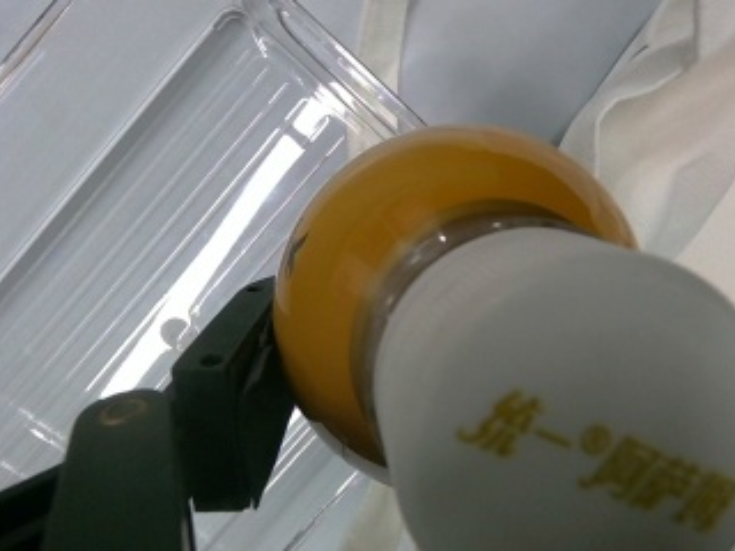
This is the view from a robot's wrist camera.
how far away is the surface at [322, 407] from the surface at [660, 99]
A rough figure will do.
16 cm.

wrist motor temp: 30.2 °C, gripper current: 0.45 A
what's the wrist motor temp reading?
30.2 °C

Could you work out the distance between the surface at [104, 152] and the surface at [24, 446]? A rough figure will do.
14 cm.

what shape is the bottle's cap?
It's round.

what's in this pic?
A close view of an orange-brown bottle with a white cap next to a dark gripper, with a clear plastic tray and some white fabric behind it.

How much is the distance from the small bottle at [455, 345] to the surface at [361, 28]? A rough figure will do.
18 cm.

